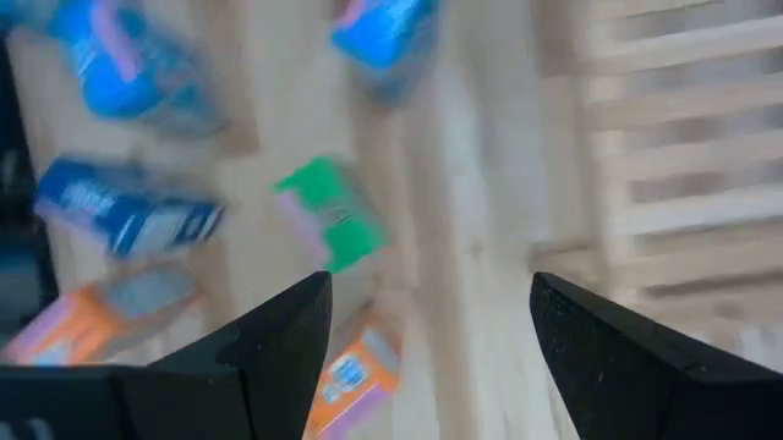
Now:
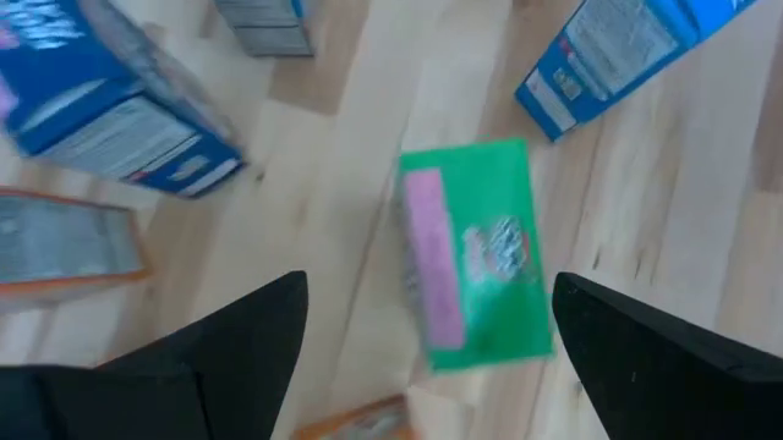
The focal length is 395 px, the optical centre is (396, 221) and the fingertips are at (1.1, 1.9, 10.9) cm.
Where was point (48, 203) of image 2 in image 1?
[135, 277]
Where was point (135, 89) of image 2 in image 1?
[149, 209]
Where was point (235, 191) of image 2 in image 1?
[227, 224]
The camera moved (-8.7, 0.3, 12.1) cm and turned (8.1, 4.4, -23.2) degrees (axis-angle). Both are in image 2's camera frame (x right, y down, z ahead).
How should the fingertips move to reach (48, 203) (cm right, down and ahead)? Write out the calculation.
Match in image 1: (135, 277)
Lens distortion: small, but the parallax is too slight for a reliable depth
Depth by eye ≈ 17.4 cm
Right of the camera ≈ -15.6 cm
Down from the camera ≈ -0.8 cm
From the fingertips = (right, down, depth) − fingertips = (-15.6, -0.8, 17.4) − (1.1, 1.9, 10.9) = (-16.7, -2.7, 6.5) cm
Would closing now pinch that exact spot? no
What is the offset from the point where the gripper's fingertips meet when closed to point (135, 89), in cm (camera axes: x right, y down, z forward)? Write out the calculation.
Match in image 1: (149, 209)
Lens distortion: small
Without the rotation = (149, 209) rotated by (-8.1, -4.4, 23.2) degrees = (124, 158)
Disparity in y = 158 − 89 = 69 px
Pixels from centre = 158 − 221 = -63 px
Depth = (focal length × move down − pixels from centre × move ahead) ÷ disparity = (395 × 0.3 − (-63) × 12.1) ÷ 69 = (118.5 − (-762.3)) ÷ 69 = 880.8 ÷ 69 = 12.8 cm
Right of the camera = (x − centre x) × depth ÷ focal length = (135 − 396) × 12.8 ÷ 395 = -8.5 cm
Down from the camera = (y − centre y) × depth ÷ focal length = (89 − 221) × 12.8 ÷ 395 = -4.3 cm
From the fingertips = (right, down, depth) − fingertips = (-8.5, -4.3, 12.8) − (1.1, 1.9, 10.9) = (-9.6, -6.2, 1.9) cm
Would closing now pinch that exact spot? no
